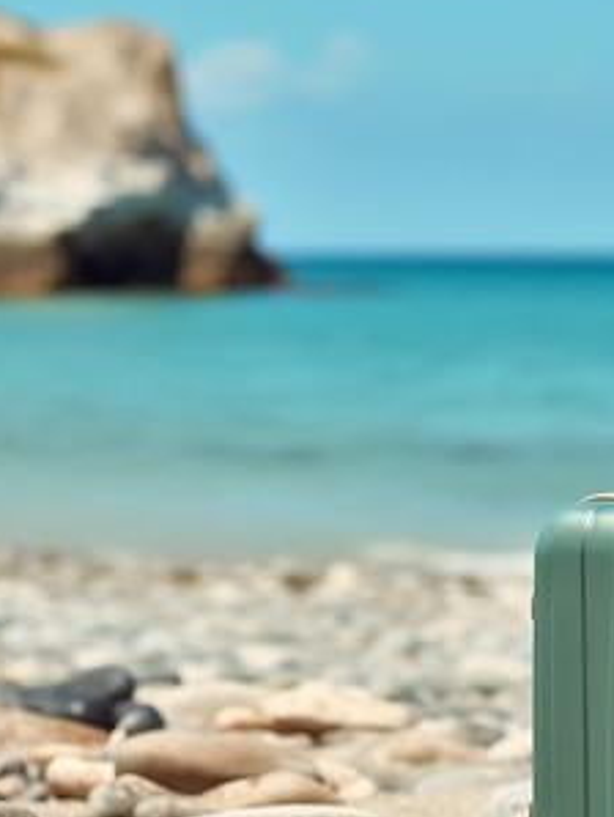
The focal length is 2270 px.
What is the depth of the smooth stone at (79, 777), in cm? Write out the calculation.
Edges: (44, 770), (114, 777)
Physical size ≈ 16.5 cm
Size in the image = √((114 - 44)² + (777 - 770)²) = 70 px
Depth = focal length × physical size / size in the image = 2270 × 16.5 / 70 = 535.1 cm
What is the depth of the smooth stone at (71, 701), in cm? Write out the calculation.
Edges: (8, 689), (116, 715)
Physical size ≈ 31.4 cm
Size in the image = √((116 - 8)² + (715 - 689)²) = 111 px
Depth = focal length × physical size / size in the image = 2270 × 31.4 / 111 = 642.1 cm
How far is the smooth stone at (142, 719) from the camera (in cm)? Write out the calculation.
Edges: (112, 730), (164, 718)
Physical size ≈ 14.6 cm
Size in the image = √((164 - 112)² + (730 - 718)²) = 53 px
Depth = focal length × physical size / size in the image = 2270 × 14.6 / 53 = 625.3 cm
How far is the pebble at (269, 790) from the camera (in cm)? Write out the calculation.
Edges: (200, 798), (334, 791)
Physical size ≈ 30.7 cm
Size in the image = √((334 - 200)² + (798 - 791)²) = 134 px
Depth = focal length × physical size / size in the image = 2270 × 30.7 / 134 = 520.1 cm
